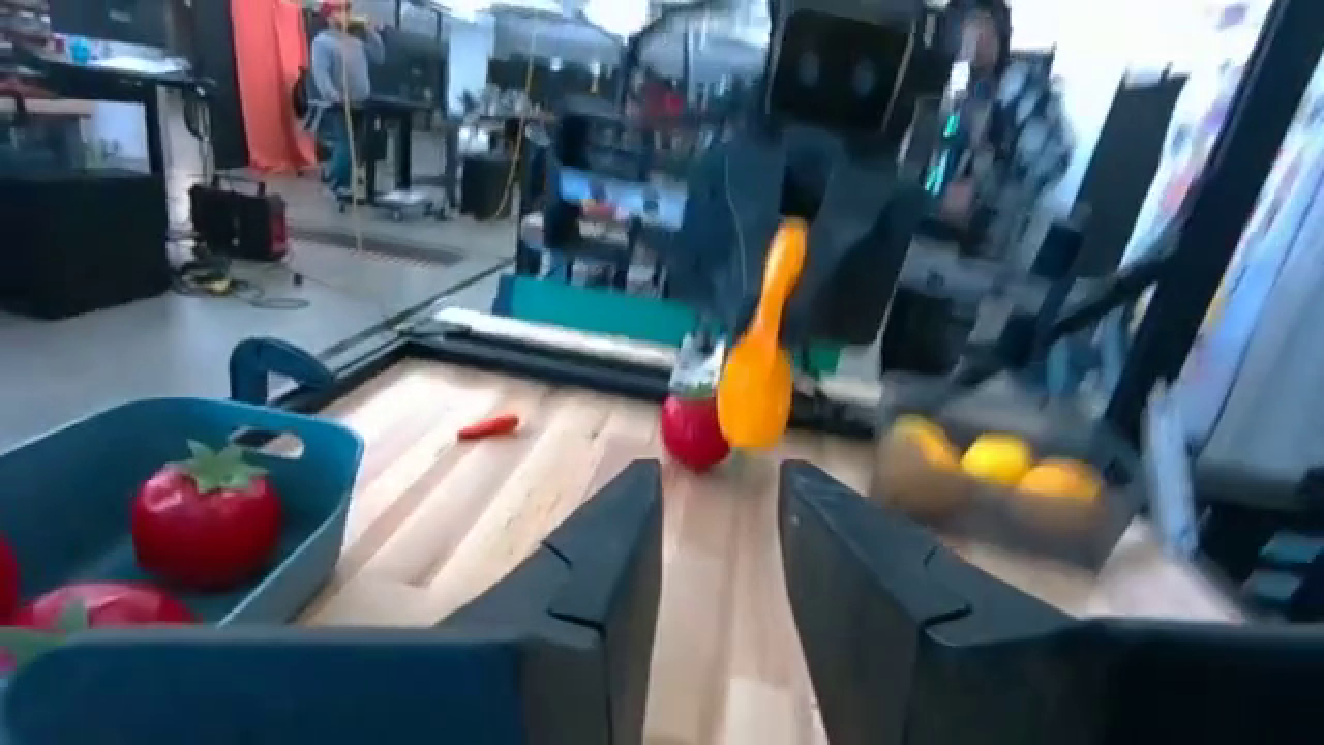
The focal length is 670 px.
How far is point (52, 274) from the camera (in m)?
2.908
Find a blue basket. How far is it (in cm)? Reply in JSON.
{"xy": [71, 474], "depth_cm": 34.5}
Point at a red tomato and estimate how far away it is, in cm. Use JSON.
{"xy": [691, 431], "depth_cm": 54.7}
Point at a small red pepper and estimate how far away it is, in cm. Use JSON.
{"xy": [499, 425], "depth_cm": 57.9}
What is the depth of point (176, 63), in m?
3.862
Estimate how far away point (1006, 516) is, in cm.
50.8
